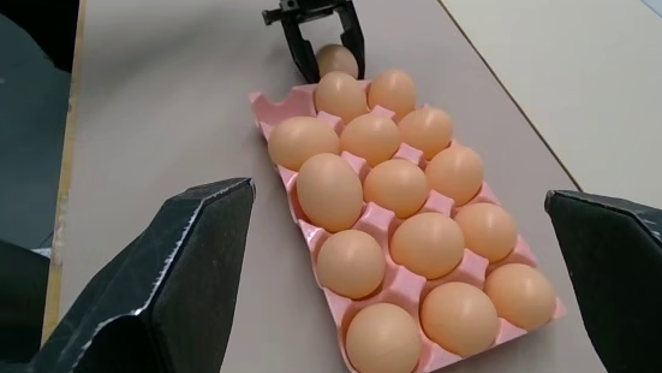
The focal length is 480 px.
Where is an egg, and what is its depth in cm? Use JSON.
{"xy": [460, 320], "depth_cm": 25.0}
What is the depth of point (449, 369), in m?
0.269
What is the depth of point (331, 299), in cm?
25.2
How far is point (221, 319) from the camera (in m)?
0.080
